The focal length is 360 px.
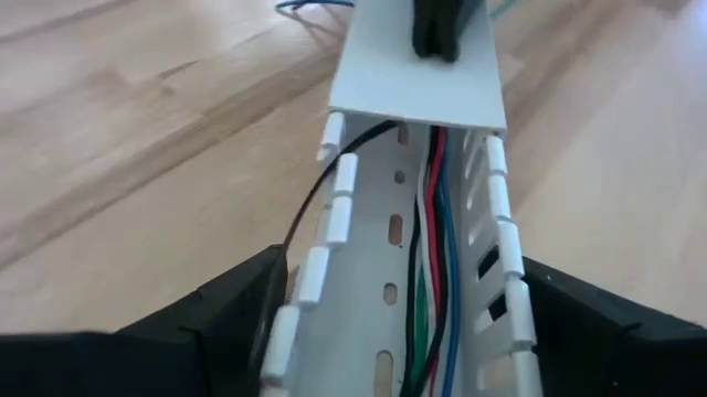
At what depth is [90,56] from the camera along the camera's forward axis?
0.191m

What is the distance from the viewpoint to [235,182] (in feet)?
0.493

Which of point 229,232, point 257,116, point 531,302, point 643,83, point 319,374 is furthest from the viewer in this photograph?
point 643,83

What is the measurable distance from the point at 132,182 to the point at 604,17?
328 mm

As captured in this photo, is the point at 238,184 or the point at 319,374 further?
the point at 238,184

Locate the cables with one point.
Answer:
(426,259)

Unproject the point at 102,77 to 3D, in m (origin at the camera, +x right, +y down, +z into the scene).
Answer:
(-0.131, -0.063, 0.182)

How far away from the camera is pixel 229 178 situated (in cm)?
15.2

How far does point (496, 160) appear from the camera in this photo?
0.335 ft

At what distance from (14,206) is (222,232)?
8.0 cm

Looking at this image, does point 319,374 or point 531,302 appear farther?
point 319,374

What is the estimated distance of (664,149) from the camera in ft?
0.604

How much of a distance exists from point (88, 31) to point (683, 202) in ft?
1.064

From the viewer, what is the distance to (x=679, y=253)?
147 mm

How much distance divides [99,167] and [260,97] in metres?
0.078

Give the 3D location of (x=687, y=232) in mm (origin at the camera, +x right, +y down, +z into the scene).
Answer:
(144, 14, 154)

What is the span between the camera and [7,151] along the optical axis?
0.492 ft

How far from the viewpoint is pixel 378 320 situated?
0.119m
